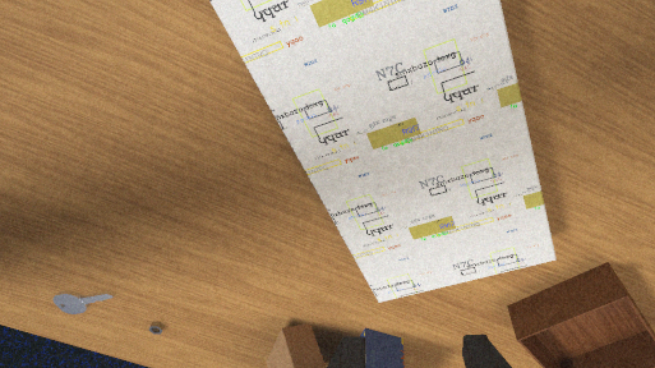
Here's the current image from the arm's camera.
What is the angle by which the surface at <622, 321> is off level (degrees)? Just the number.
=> 0
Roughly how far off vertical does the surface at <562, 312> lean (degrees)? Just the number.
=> 0
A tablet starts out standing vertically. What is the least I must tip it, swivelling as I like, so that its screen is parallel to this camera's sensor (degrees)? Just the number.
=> 55
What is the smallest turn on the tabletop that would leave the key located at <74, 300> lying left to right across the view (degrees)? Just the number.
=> 18
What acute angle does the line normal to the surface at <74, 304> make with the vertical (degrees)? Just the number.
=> 1
